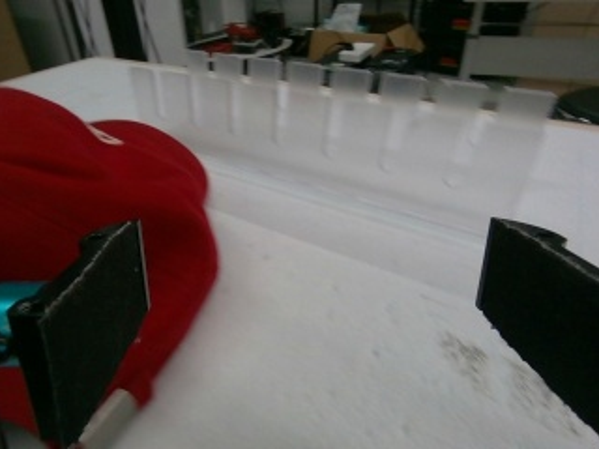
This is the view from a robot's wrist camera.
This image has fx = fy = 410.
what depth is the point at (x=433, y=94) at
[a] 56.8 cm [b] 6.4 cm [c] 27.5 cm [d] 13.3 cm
c
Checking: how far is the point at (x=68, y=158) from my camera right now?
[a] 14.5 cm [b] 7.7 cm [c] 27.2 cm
a
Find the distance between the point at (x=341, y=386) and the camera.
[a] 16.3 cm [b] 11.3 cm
a
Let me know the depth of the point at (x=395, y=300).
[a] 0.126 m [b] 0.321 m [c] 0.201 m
c
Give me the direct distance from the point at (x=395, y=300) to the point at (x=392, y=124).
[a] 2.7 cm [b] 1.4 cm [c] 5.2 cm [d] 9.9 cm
d
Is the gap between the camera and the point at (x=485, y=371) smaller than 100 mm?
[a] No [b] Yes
a
